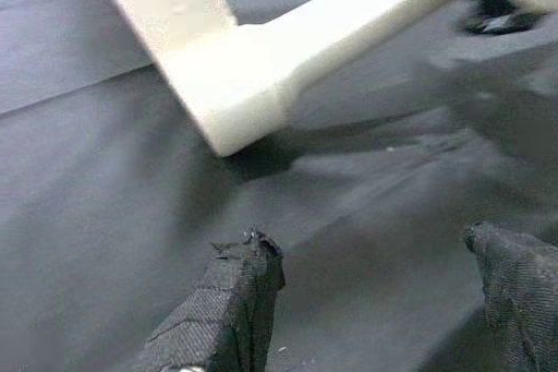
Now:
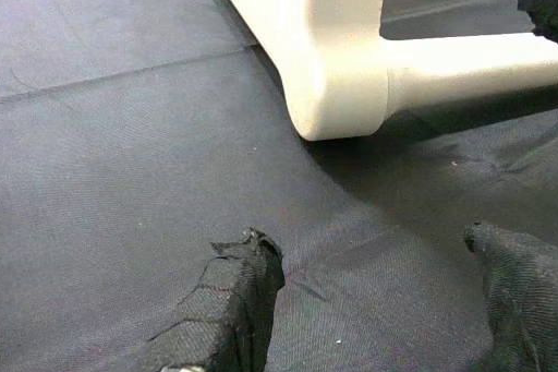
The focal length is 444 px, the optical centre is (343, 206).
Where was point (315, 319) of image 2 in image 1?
hidden
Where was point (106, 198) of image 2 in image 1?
[27, 234]
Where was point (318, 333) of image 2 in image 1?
hidden
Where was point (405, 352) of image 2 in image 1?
[351, 348]
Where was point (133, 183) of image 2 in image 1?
[56, 215]
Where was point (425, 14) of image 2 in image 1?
hidden
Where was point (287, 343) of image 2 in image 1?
hidden
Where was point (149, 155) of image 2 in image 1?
[72, 182]
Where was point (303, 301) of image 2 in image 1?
hidden
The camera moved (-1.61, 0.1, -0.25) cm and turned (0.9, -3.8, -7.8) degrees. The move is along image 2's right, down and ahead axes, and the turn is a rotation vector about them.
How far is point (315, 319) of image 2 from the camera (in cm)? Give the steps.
Match in image 1: hidden, so can't triangulate
Depth by eye ≈ 16.3 cm
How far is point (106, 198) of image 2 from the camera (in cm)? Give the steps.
Match in image 1: (27, 234)
Lens distortion: small
Without the rotation = (27, 234) rotated by (-0.9, 3.8, 7.8) degrees = (68, 200)
Disparity in x = 68 - 106 = -38 px
Pixels from centre = 68 - 343 = -275 px
Depth = (focal length × move right - pixels from centre × move ahead) / disparity = (444 × (-1.61) - (-275) × (-0.25)) / (-38) = (-714.84 - 68.75) / (-38) = -783.59 / (-38) = 20.6 cm
